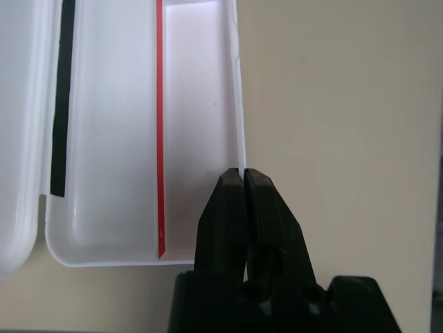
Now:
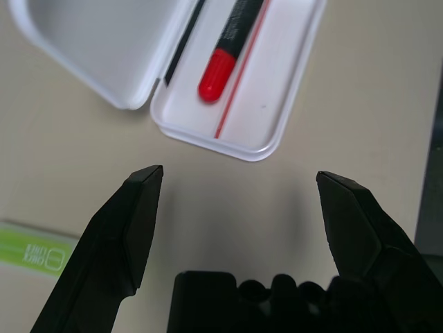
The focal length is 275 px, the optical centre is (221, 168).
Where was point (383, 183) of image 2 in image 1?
[396, 303]
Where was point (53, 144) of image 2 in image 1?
out of view
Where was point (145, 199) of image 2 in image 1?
on the gripper
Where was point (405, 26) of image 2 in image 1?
[407, 78]
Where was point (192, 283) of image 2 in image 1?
on the gripper
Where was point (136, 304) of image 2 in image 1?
out of view
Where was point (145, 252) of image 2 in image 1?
on the gripper
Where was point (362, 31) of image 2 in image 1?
[357, 83]
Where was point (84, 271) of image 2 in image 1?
on the gripper
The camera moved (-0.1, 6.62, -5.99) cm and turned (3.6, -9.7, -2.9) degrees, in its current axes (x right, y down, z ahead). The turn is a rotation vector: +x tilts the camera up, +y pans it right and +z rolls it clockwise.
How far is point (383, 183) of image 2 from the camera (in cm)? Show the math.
In image 1: (396, 303)
Lens distortion: small
Corrected for the turn = (396, 303) rotated by (-3.6, 9.7, 2.9) degrees = (470, 358)
Shift in y = 358 − 183 = 175 px
Pixels from centre = 358 − 168 = 190 px
Depth = (focal length × move down − pixels from centre × move ahead) ÷ shift = (275 × 6.62 − 190 × (-5.99)) ÷ 175 = (1820.5 − (-1138.1)) ÷ 175 = 2958.6 ÷ 175 = 16.9 cm
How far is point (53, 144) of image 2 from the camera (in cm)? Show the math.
In image 1: out of view, so can't triangulate
Estimated depth ≈ 19.7 cm
